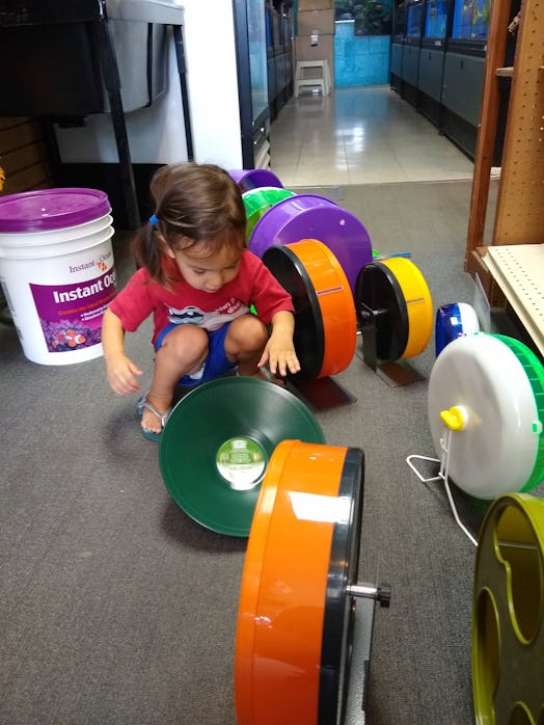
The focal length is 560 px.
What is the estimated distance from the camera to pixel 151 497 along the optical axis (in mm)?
1004

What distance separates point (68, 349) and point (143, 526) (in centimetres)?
65

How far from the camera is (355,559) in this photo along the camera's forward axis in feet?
2.00

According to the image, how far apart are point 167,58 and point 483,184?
4.60 feet

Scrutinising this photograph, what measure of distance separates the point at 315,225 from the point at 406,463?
2.29 ft

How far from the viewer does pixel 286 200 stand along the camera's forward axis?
153cm

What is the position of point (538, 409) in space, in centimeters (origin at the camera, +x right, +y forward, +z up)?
(36, 76, -6)

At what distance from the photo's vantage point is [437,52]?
169 inches

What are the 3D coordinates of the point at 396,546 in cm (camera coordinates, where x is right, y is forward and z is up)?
(19, 88, -29)

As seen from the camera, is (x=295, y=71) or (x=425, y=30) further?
(x=295, y=71)

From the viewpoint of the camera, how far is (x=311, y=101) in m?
7.15

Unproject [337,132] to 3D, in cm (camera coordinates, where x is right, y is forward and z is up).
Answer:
(54, 464, 190)

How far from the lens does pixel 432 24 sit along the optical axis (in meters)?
4.71

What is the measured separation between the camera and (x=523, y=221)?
157cm

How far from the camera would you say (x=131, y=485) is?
1032mm

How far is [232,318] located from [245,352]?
0.08 metres

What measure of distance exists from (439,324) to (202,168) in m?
0.64

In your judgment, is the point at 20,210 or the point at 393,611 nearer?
the point at 393,611

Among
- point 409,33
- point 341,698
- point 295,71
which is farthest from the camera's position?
point 295,71

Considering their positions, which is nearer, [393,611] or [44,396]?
[393,611]

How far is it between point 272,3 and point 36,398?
4.73m

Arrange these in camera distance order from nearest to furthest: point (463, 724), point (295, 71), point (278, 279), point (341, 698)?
point (341, 698), point (463, 724), point (278, 279), point (295, 71)

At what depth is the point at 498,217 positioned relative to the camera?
1566 mm
